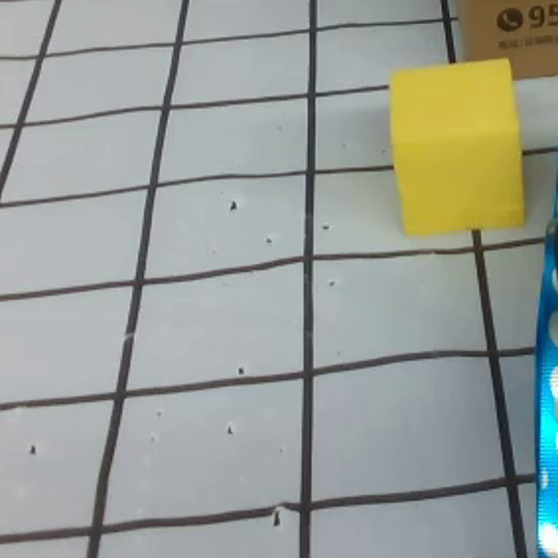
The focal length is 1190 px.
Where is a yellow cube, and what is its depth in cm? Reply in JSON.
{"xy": [454, 115], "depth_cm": 33.1}
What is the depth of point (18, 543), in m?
0.277
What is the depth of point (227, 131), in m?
0.390
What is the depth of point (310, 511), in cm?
27.8
